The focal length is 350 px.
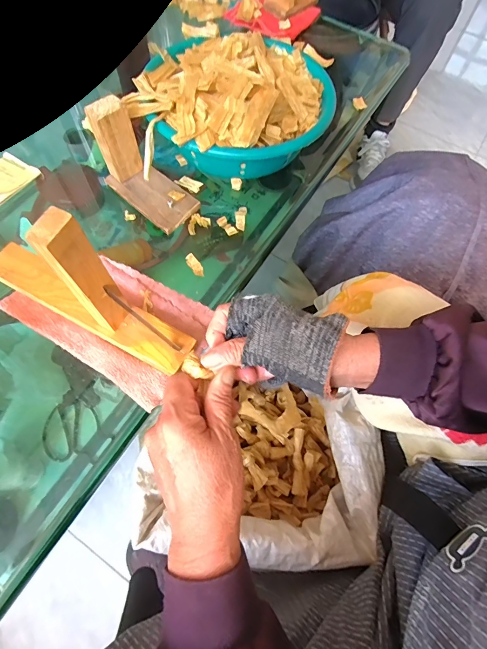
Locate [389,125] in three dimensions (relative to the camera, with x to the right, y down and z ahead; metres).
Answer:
(0.460, -0.629, 1.092)

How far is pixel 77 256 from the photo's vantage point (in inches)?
10.57

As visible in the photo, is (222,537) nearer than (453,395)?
Yes

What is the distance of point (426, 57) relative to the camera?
88.9 centimetres

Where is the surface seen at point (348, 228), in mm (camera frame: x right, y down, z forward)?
(212, -192, 695)

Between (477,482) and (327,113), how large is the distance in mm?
482

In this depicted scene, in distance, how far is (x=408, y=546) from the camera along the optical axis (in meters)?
0.33

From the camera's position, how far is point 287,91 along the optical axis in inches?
18.01

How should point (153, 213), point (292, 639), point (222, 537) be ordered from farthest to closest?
1. point (153, 213)
2. point (292, 639)
3. point (222, 537)

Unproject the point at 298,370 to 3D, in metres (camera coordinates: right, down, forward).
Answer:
(0.042, 0.035, 0.263)

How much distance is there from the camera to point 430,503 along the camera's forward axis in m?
0.33

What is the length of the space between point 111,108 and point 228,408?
1.249 feet

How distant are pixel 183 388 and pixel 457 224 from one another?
2.005ft

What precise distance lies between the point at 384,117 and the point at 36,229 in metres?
1.15

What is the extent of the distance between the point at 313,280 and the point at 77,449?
584 mm

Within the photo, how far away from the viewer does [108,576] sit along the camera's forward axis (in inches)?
26.26

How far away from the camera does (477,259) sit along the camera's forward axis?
619mm

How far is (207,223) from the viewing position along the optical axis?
1.527ft

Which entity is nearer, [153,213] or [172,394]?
[172,394]

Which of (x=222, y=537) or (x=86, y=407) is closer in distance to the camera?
(x=222, y=537)

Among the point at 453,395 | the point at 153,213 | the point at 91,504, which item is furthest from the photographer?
the point at 91,504

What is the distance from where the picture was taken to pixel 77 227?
254 millimetres

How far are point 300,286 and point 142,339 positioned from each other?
0.50 meters
